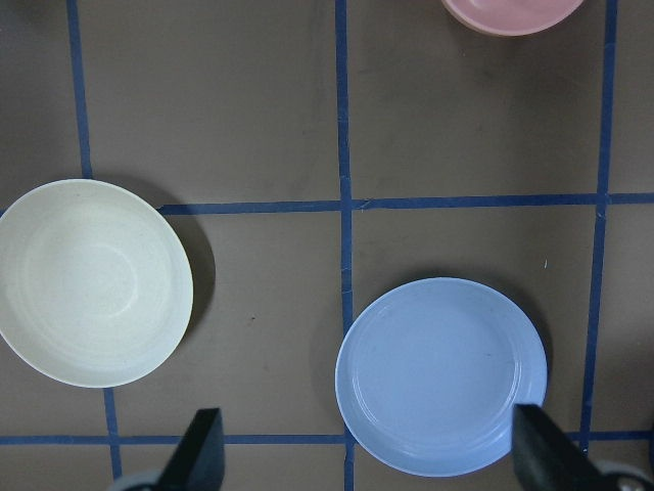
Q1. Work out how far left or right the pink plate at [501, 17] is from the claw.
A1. right by 13.7 cm

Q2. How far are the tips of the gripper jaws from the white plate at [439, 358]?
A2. about 33.1 cm

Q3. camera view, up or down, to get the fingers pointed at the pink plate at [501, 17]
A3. up

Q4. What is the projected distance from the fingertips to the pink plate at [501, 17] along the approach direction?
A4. about 27.9 cm

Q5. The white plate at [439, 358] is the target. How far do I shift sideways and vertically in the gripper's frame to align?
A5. right by 9.7 cm, then down by 8.8 cm

